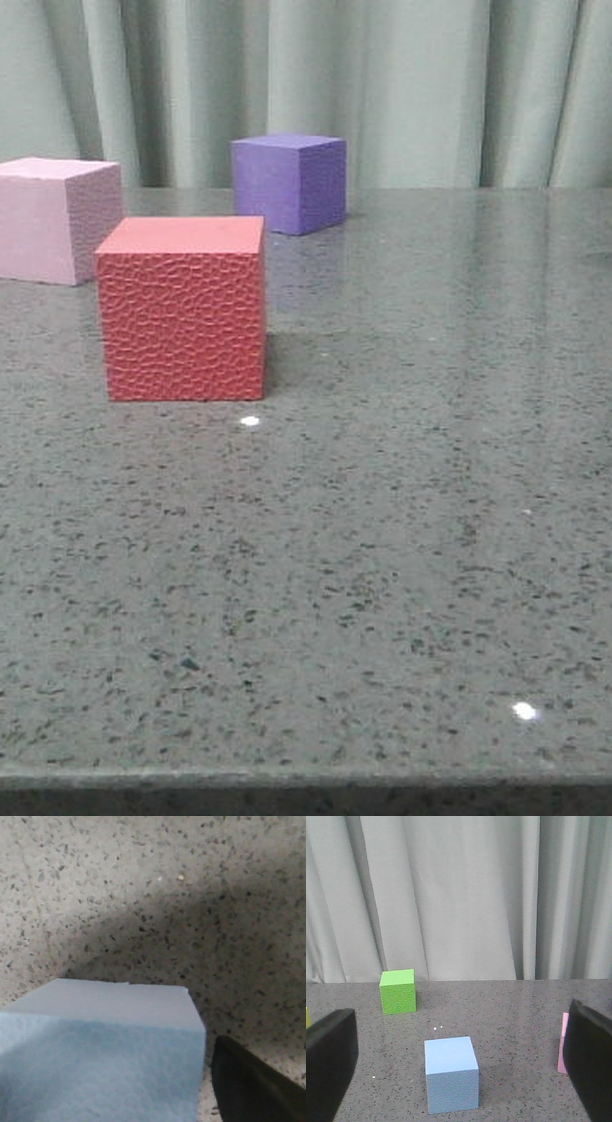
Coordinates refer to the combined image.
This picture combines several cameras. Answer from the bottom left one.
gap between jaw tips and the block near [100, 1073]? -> It measures 0.021m.
